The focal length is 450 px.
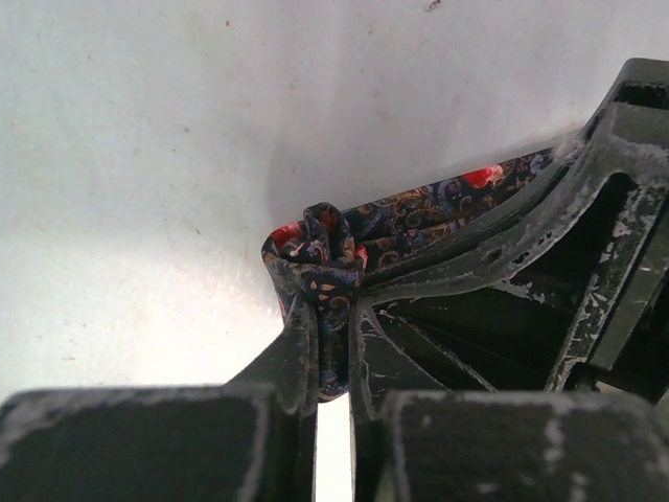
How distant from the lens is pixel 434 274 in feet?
0.420

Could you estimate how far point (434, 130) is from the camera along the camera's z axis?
178mm

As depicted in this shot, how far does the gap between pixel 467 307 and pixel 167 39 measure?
12.5 centimetres

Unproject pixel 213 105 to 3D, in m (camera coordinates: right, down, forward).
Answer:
(-0.041, -0.050, 0.155)

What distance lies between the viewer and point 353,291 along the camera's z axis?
132 millimetres

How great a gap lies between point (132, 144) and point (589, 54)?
18.3cm

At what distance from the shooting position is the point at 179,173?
0.524ft

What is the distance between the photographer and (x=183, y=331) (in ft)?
0.590

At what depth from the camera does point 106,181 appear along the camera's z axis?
0.507 feet

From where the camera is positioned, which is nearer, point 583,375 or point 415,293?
point 583,375

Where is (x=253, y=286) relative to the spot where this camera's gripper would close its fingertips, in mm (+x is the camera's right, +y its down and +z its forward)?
(-34, -4, 32)

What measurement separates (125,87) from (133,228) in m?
0.048

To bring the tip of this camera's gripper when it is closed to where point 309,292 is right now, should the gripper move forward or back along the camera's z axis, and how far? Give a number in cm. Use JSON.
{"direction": "back", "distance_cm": 1.8}

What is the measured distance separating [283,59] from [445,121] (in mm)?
67

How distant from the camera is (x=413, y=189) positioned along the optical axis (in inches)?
7.17

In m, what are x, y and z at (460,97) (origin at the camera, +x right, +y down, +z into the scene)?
(0.050, -0.060, 0.176)

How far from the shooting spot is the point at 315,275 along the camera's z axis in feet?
0.427

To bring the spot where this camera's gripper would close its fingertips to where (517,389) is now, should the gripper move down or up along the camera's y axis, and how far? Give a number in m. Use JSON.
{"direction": "down", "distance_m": 0.020}

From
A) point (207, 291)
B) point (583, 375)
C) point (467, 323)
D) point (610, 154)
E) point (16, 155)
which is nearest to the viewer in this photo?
point (610, 154)

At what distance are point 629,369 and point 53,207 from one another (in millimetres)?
172

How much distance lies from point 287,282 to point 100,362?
0.091 metres

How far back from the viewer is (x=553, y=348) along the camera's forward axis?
0.110 meters

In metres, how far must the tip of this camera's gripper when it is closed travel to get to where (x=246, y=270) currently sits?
0.047

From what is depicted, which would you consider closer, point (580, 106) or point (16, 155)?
point (16, 155)

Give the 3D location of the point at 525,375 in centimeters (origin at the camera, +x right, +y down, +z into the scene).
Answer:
(5.2, 3.4, 12.0)

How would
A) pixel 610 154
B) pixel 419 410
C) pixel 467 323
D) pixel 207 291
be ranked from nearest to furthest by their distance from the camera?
pixel 419 410 → pixel 610 154 → pixel 467 323 → pixel 207 291
